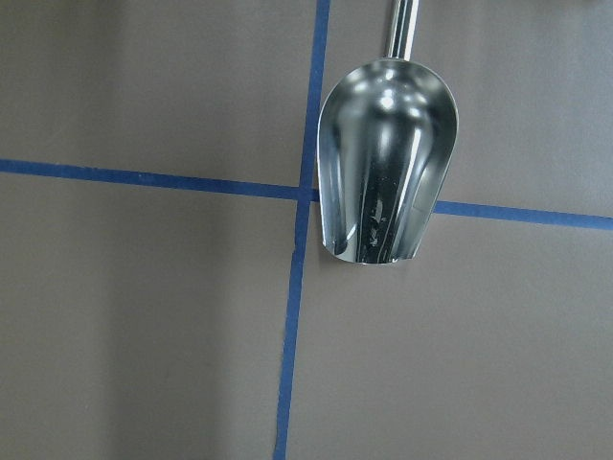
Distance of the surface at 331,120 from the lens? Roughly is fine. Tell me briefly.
The depth of the surface at 331,120 is 31 centimetres.
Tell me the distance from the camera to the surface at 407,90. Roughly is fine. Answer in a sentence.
The estimated depth of the surface at 407,90 from the camera is 30 centimetres.
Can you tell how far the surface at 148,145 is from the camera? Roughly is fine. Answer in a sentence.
The z-distance from the camera to the surface at 148,145 is 33 centimetres.
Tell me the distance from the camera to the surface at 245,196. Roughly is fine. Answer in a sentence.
Along the camera's viewing axis, the surface at 245,196 is 34 centimetres out.
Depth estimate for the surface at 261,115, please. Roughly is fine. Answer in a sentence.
The surface at 261,115 has a depth from the camera of 34 centimetres.
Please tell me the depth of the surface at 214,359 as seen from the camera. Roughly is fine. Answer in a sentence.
The surface at 214,359 appears at a camera distance of 34 centimetres.
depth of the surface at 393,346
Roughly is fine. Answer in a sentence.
The z-distance from the camera to the surface at 393,346 is 35 centimetres.
